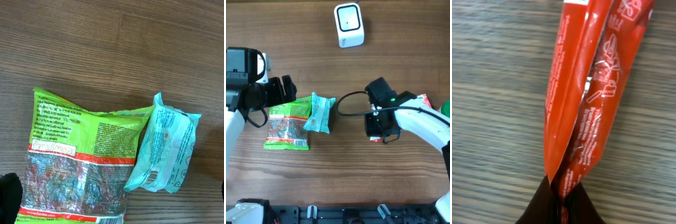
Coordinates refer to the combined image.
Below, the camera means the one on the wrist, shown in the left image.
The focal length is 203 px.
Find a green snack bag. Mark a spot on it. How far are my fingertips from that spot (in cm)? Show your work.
Where the fingertips would meet: at (121, 184), depth ≈ 9.5 cm
Green snack bag: at (79, 168), depth ≈ 23.2 cm
Ahead = object depth - fingertip depth = 23.2 - 9.5 = 13.7 cm
Right of the fingertips ≈ -5.0 cm
Down from the fingertips ≈ 3.0 cm
Distance = √(ahead² + right² + down²) = √(13.7² + (-5.0)² + 3.0²) = 14.9 cm
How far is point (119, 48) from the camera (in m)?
0.265
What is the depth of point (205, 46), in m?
0.300
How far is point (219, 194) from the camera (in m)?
0.319
